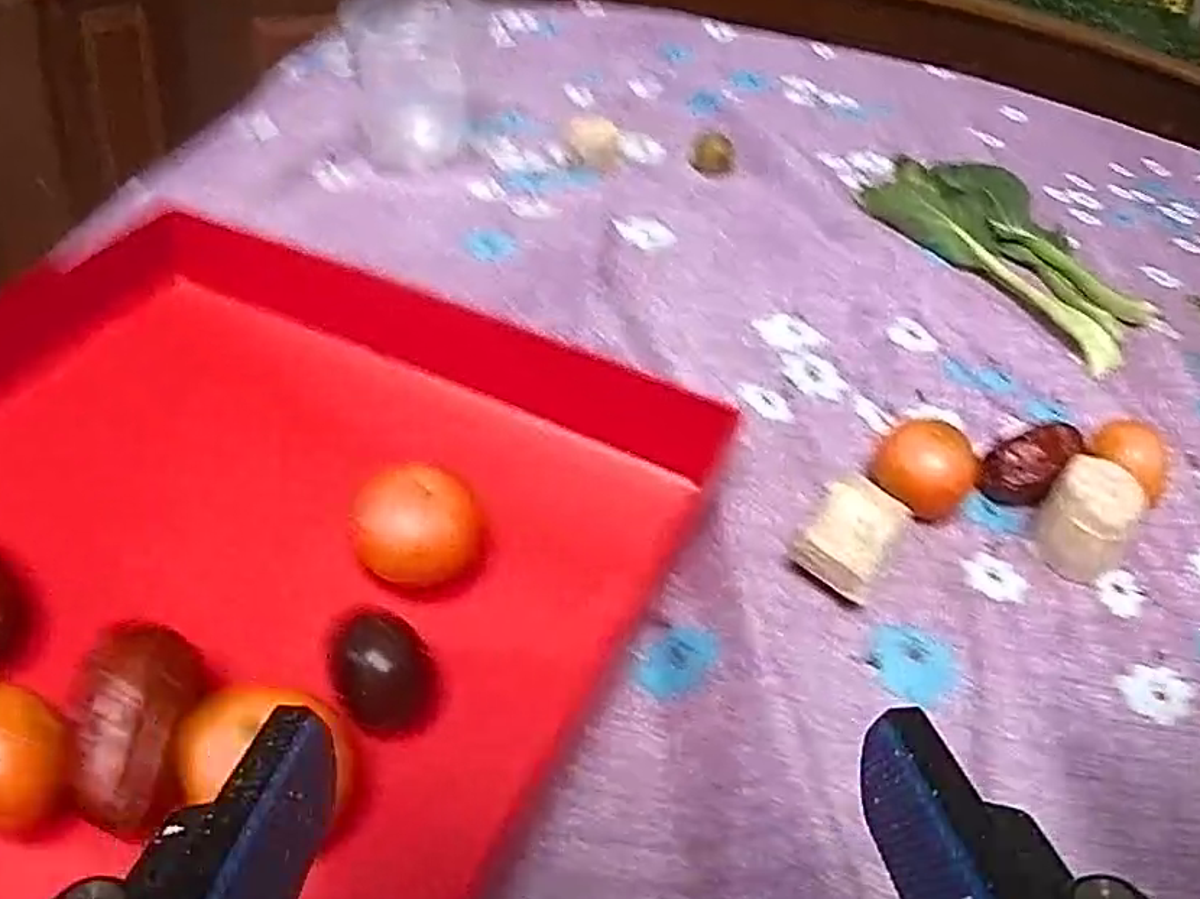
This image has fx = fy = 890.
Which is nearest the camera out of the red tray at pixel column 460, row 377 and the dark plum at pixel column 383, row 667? dark plum
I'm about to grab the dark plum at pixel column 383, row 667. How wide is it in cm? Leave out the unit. 2.3
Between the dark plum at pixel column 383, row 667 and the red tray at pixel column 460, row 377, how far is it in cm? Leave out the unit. 12.6
